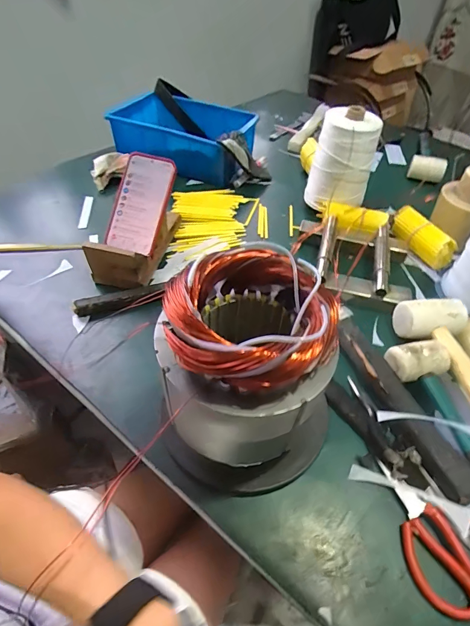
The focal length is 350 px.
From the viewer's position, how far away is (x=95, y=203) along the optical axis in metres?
0.744

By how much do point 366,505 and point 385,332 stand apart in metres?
0.268

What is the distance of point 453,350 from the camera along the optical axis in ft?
1.421

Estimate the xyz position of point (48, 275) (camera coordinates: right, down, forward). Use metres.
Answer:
(-0.287, -0.052, 0.561)

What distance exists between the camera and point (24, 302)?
0.527m

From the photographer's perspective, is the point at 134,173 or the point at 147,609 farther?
the point at 134,173

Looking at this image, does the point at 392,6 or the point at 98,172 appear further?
the point at 392,6

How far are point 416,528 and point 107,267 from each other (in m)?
0.504

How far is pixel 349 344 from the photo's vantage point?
0.468 m

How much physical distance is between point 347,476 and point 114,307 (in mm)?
382

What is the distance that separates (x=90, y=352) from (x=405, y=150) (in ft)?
3.369

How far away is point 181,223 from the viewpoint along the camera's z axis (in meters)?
0.667

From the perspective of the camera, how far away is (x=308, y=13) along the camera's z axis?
71.46 inches

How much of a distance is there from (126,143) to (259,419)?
721 millimetres

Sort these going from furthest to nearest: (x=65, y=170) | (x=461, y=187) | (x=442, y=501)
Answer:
(x=65, y=170) → (x=461, y=187) → (x=442, y=501)

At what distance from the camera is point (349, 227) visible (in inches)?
26.09

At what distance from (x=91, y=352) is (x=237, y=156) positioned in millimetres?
508

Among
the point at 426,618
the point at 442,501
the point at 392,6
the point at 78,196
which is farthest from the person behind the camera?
the point at 392,6

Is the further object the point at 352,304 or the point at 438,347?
the point at 352,304

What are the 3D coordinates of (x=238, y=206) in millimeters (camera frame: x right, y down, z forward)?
(7, -207, 741)

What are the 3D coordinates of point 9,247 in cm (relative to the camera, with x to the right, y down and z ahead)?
(-36.2, -9.8, 59.5)

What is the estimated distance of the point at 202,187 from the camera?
781 millimetres

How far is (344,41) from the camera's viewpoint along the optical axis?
1781mm
